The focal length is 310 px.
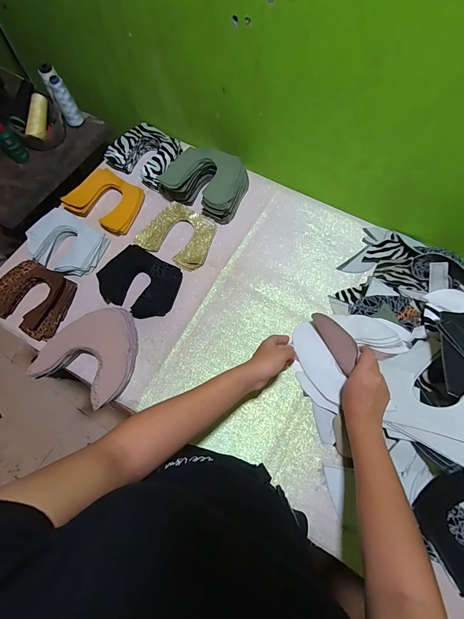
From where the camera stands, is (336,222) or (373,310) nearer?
(373,310)

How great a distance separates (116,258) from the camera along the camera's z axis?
64.8cm

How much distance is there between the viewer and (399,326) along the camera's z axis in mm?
558

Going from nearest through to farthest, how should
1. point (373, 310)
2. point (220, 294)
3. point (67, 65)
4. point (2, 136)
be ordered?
point (373, 310)
point (220, 294)
point (2, 136)
point (67, 65)

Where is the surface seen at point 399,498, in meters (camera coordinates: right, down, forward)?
(0.204, 0.230, 0.372)

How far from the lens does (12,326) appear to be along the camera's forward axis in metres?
0.623

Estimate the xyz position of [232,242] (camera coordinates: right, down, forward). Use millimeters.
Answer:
(2, -150, 688)

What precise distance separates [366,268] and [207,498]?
52.9 centimetres

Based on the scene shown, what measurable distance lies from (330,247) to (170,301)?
1.207ft

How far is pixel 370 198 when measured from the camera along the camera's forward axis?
0.645m

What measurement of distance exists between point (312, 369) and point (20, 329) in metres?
0.582

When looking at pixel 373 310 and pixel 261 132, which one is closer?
pixel 373 310

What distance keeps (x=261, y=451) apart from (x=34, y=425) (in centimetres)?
117.7

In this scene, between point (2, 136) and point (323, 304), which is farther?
point (2, 136)

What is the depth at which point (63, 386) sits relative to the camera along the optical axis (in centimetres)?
135.6

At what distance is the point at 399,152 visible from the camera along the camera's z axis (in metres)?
0.538

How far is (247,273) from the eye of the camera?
66.1 centimetres

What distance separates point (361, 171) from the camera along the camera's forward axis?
610 millimetres

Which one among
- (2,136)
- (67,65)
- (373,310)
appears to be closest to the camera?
(373,310)

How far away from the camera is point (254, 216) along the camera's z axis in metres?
0.715

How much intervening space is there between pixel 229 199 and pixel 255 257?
0.438ft

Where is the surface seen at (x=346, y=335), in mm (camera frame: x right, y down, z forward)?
(202, 46, 540)

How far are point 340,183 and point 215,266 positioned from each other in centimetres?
32.3
